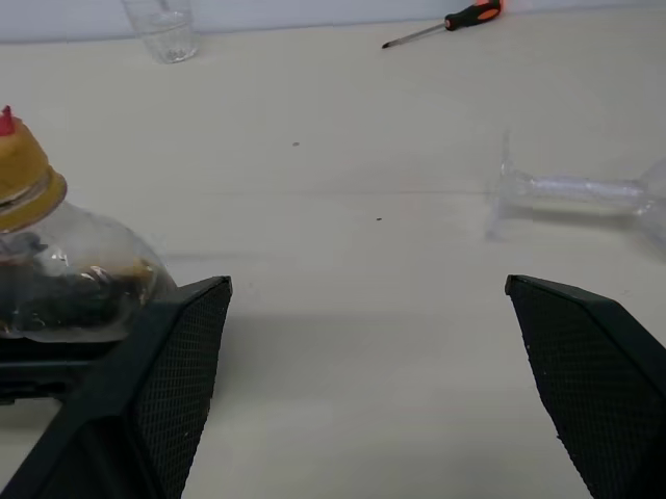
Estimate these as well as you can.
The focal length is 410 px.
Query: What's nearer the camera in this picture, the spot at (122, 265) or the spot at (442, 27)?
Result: the spot at (122, 265)
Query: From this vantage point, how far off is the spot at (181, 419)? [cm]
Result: approximately 7.1 cm
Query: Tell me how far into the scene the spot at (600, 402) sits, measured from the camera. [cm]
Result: approximately 7.0 cm
